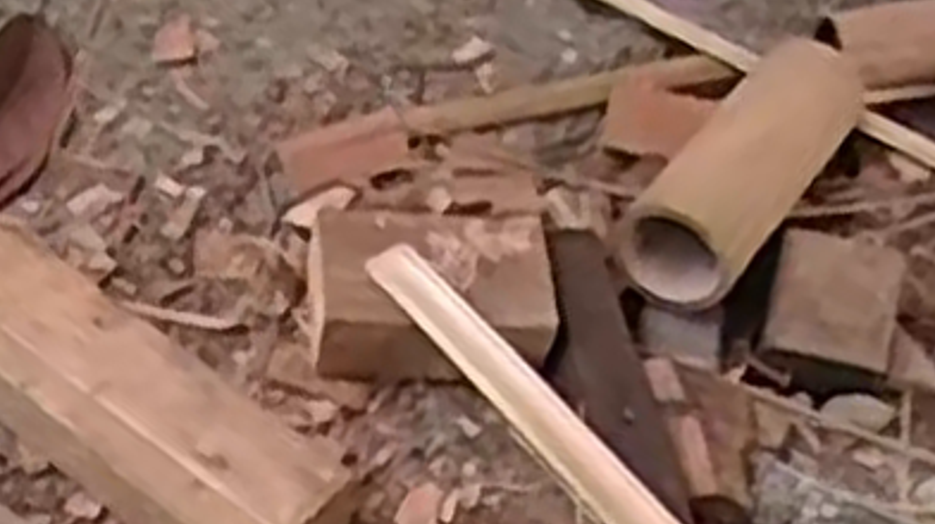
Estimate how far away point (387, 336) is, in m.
0.669
